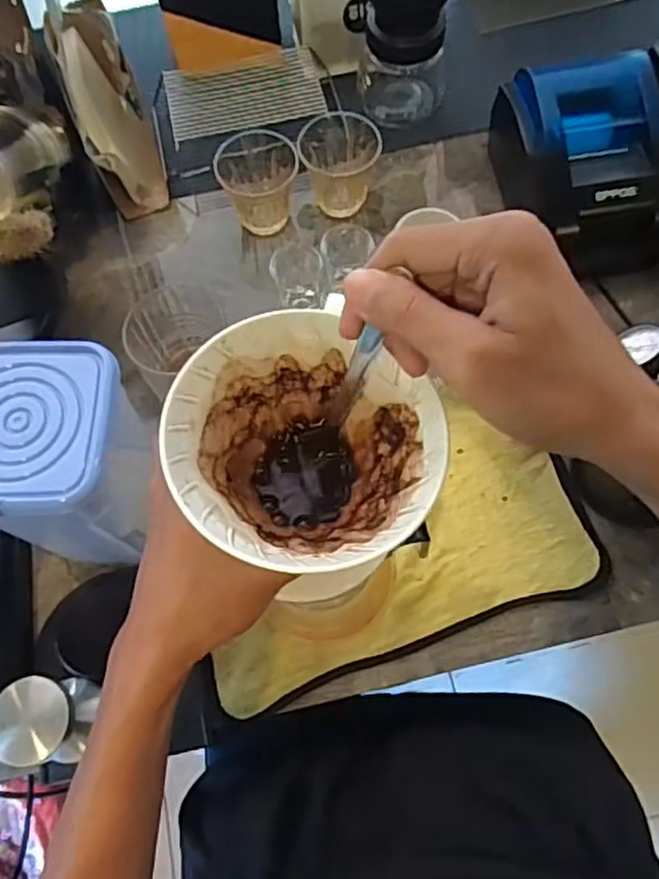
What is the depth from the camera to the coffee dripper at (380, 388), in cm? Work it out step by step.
Edges: (198, 349), (402, 545)
Real span across the view ≈ 12.8 cm
Span in pixels = sqrt((402 - 198)^2 + (545 - 349)^2) = 283 px
Focal length ≈ 660 px
Distance from the camera = focal length * real span / span in pixels = 660 * 12.8 / 283 = 29.9 cm
